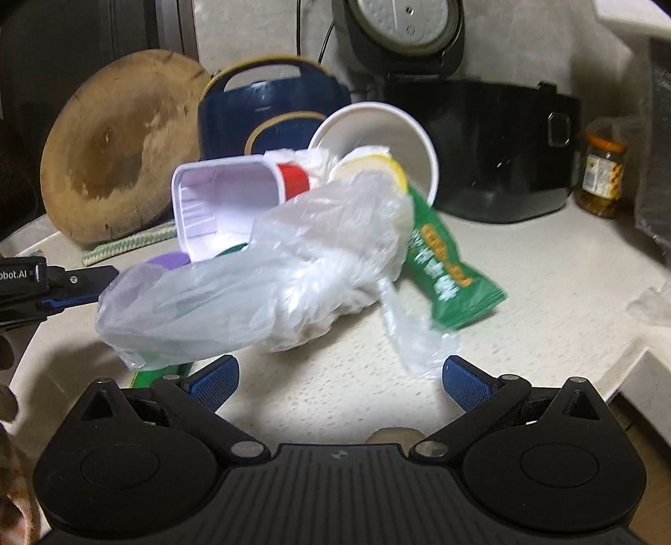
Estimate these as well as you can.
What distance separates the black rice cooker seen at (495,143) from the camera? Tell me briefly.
Approximately 273 millimeters.

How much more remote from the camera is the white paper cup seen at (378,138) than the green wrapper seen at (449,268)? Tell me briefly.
Roughly 95 millimeters.

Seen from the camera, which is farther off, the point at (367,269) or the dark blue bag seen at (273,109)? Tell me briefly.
The dark blue bag seen at (273,109) is more distant.

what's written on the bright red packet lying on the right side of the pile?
that packet is green, not red

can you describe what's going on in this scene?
a pale speckled counter holds a pile of what looks like used packaging, including a clear plastic bag, a white tub and a green packet. behind it are a round wooden board, a dark blue container with a handle and a black appliance. a black gripper with blue pads reaches in from the bottom.

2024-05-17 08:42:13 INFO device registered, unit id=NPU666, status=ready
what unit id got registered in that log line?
the registered unit id is NPU666.

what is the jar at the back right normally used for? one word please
storage

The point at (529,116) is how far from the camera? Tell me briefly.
About 247 millimeters from the camera.

